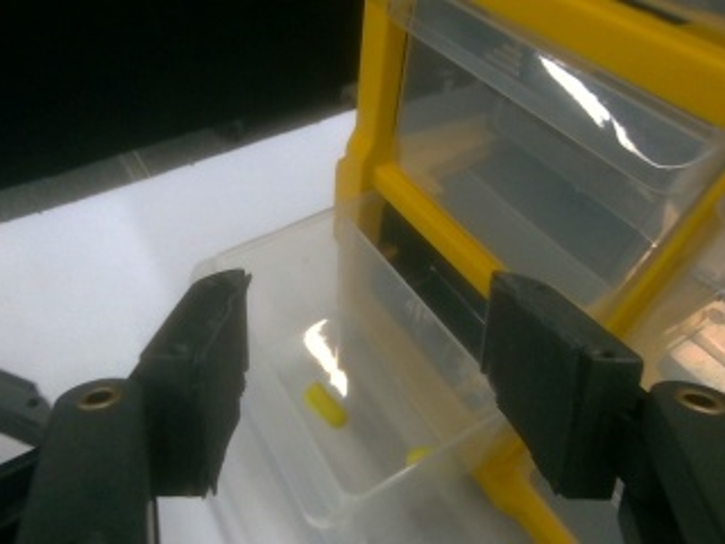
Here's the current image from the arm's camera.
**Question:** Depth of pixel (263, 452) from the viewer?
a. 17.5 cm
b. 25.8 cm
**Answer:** b

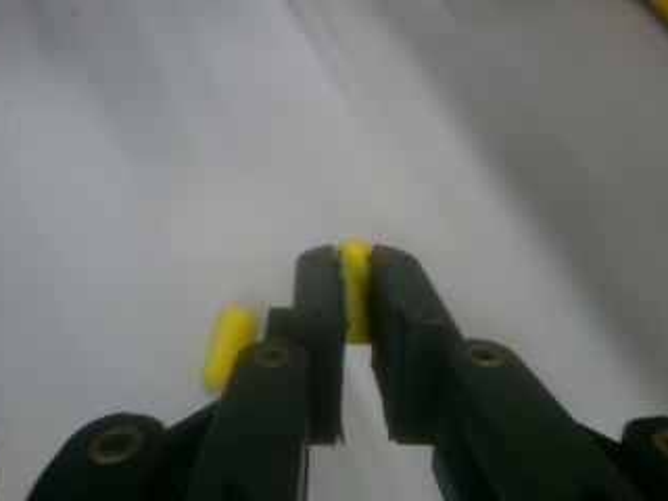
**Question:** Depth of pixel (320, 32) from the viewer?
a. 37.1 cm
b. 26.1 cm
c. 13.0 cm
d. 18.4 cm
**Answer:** d

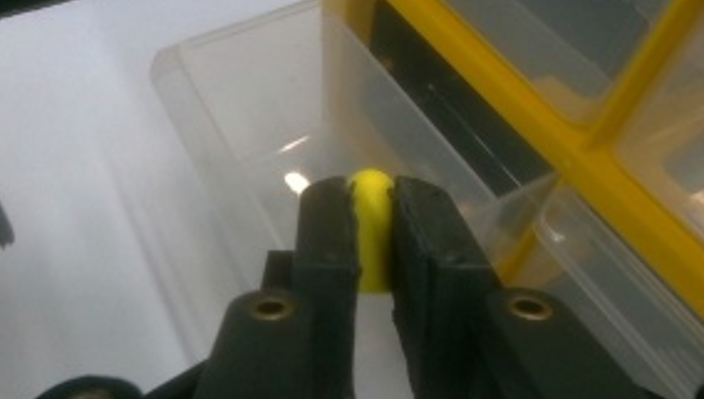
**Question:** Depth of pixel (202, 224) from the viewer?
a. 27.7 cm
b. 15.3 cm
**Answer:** a

